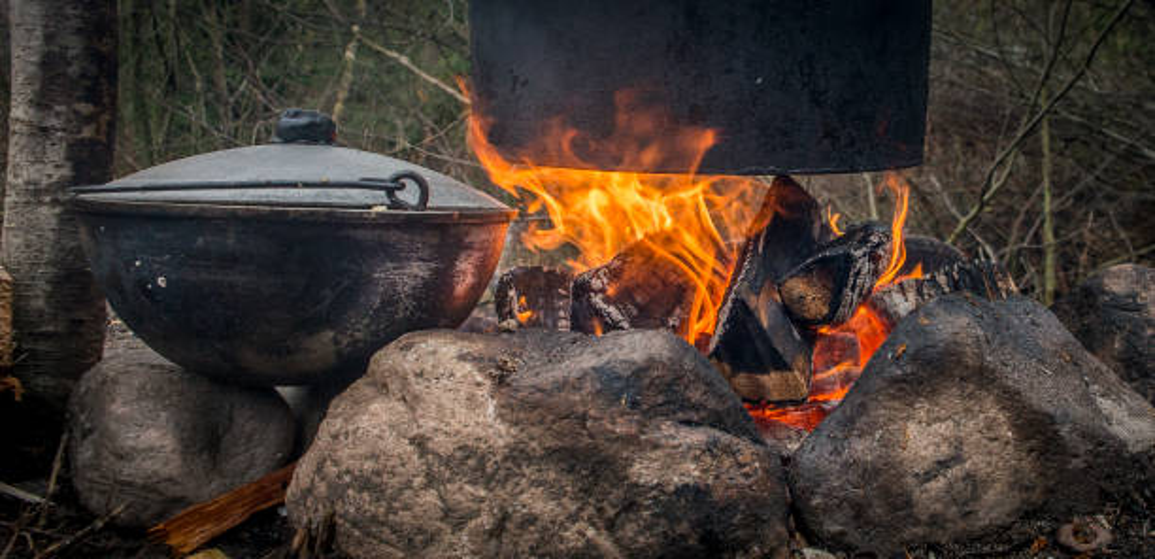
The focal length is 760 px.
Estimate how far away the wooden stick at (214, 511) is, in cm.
192.1
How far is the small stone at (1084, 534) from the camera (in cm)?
169.6
